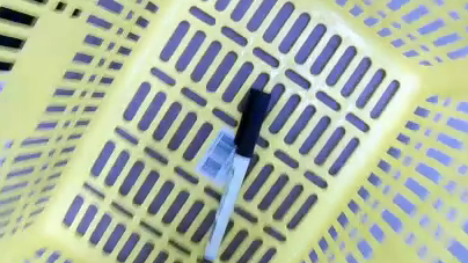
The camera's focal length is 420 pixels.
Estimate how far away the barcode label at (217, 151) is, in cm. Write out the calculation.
True span ≈ 3.7 cm
Endpoints: (210, 178), (224, 130)
Span in the image = √((224 - 210)² + (178 - 130)²) = 50 px
Depth = focal length · true span / span in the image = 420 · 3.7 / 50 = 31.1 cm
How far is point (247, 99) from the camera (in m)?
0.299
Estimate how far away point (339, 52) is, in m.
0.285
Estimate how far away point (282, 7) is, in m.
0.281
